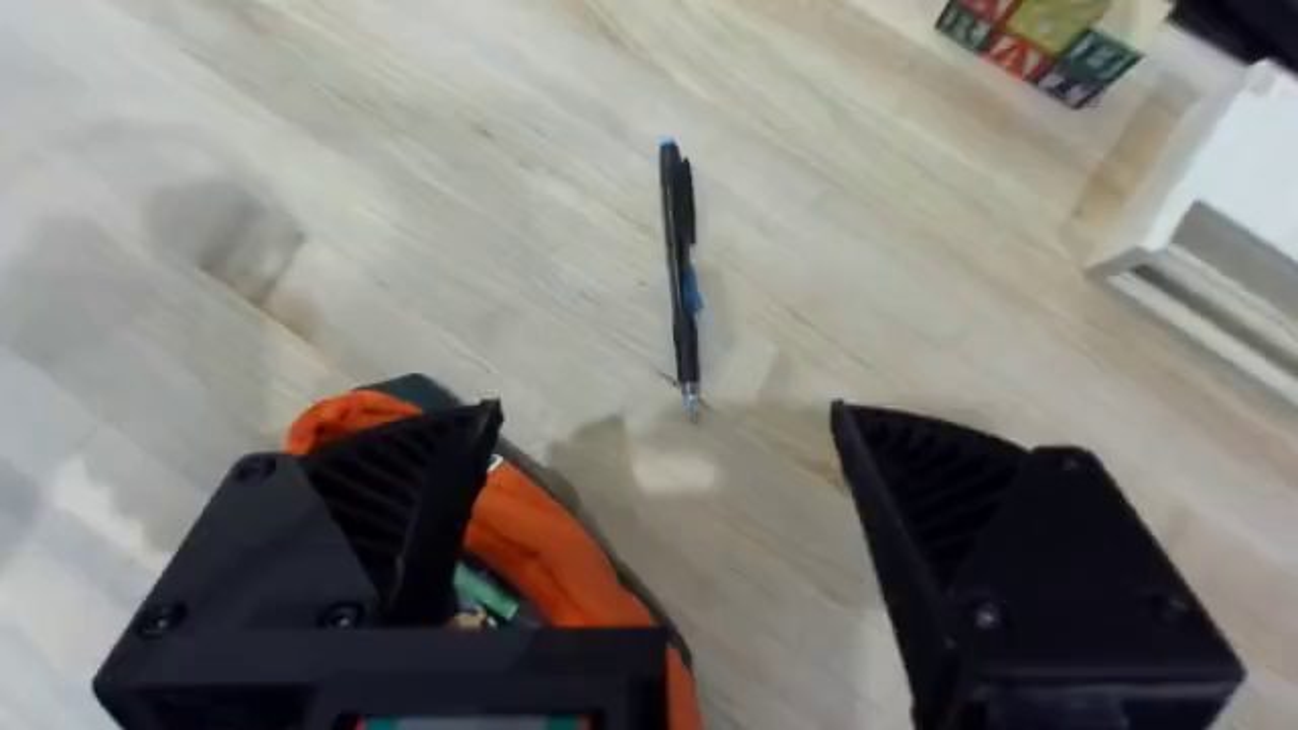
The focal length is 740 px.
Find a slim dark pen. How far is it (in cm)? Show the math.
Location: (674, 165)
Edges: (672, 140), (695, 417)
Size in the image = sqrt((695 - 672)**2 + (417 - 140)**2) = 278 px
Physical size ~ 14.6 cm
Depth = focal length * physical size / size in the image = 740 * 14.6 / 278 = 38.9 cm
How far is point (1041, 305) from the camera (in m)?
0.385
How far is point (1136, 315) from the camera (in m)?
0.383
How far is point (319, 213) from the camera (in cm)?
39.9
